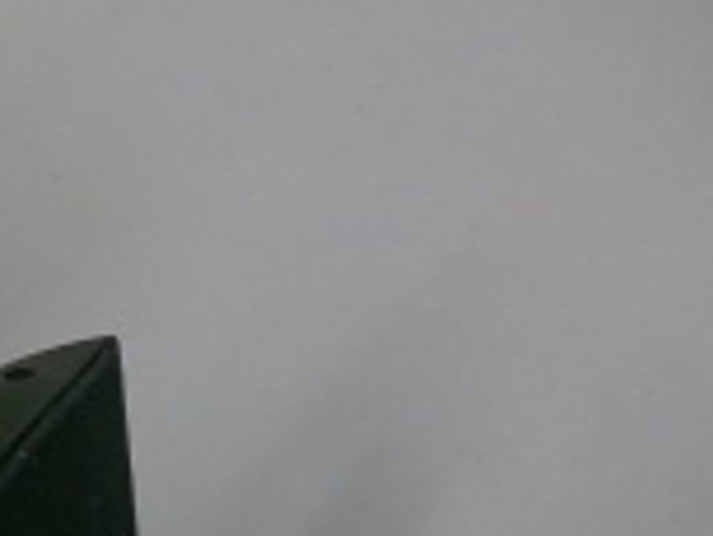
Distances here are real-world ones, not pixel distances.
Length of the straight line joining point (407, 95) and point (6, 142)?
7.9 cm
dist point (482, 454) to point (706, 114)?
10.1 cm
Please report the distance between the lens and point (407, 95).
21.4 cm
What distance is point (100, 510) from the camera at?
9.2 cm
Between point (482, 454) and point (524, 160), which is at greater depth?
point (524, 160)
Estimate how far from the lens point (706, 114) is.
22.6 cm
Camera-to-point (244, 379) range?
17.4 cm
